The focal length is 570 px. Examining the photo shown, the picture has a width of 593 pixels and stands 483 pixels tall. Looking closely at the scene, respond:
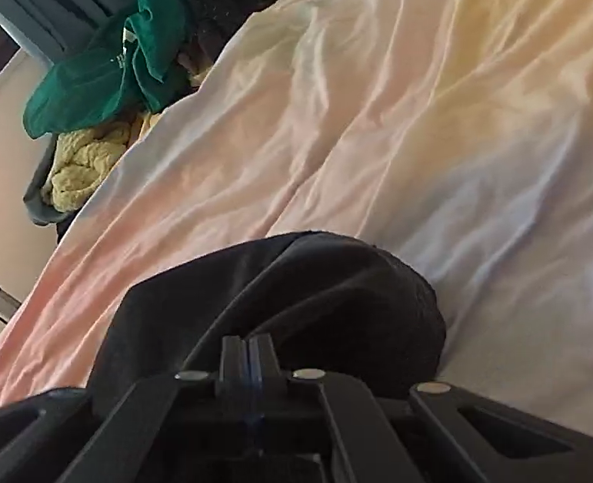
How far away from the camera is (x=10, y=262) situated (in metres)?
1.67

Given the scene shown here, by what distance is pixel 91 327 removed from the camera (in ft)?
1.65

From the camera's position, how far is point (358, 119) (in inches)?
16.91

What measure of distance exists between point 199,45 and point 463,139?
104.4 centimetres

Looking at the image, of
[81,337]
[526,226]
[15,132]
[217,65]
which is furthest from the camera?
[15,132]

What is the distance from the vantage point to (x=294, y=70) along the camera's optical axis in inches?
21.01

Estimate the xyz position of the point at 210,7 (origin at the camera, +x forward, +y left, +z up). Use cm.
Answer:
(120.5, 18.7, 52.4)

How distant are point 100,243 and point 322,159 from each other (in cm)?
26.3

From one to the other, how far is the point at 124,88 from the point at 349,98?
101.3cm

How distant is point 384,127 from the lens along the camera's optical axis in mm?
406

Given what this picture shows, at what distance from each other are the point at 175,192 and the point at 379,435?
48.8cm

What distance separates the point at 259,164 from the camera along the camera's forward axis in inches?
19.23

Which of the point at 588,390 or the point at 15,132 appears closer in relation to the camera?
the point at 588,390

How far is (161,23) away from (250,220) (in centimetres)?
92.3

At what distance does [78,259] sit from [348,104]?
0.33 m

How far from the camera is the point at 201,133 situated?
0.56 meters

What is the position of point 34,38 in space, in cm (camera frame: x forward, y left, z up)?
(142.0, 72.6, 56.9)

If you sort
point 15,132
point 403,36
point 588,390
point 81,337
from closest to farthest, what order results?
point 588,390
point 403,36
point 81,337
point 15,132

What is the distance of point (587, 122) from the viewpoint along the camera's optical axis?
0.903 ft

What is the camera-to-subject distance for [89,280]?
546mm

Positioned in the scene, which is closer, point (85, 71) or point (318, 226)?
point (318, 226)

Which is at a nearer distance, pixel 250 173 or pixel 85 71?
pixel 250 173

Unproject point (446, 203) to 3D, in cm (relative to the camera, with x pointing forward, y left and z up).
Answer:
(31.5, -8.4, 2.0)
